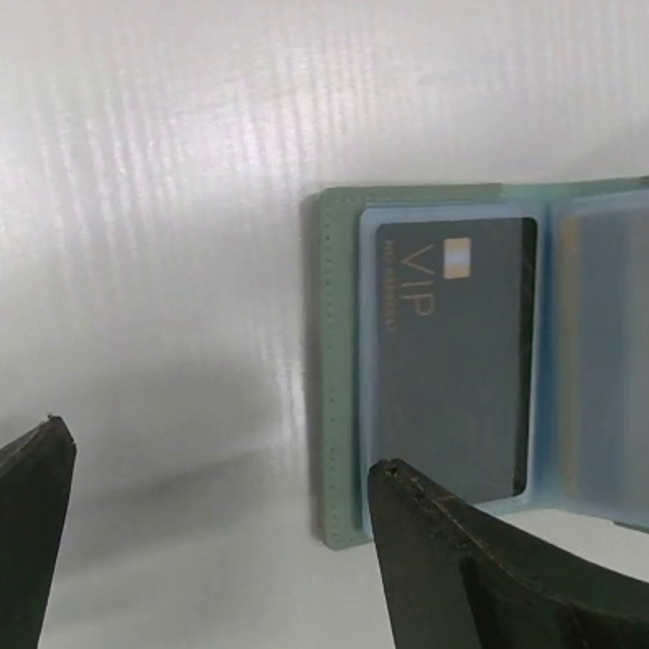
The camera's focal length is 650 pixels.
If I'm looking through this camera, how far away is the black card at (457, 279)?
(A) 31 cm
(B) 18 cm
-> (B)
Does reaching the black card mean moving the hand left or right?
(A) right
(B) left
-> (A)
